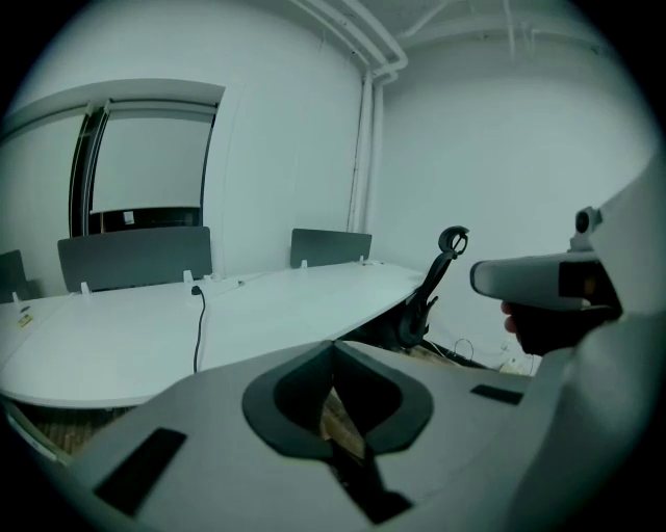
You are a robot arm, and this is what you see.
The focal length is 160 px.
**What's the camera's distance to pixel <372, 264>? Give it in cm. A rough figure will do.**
roughly 133 cm

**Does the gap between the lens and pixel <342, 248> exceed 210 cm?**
no

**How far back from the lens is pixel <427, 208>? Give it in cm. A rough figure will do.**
roughly 118 cm

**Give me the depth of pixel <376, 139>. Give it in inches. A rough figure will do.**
roughly 49 in

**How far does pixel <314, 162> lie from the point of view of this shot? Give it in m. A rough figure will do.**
roughly 0.95 m

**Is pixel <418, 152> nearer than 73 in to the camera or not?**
yes

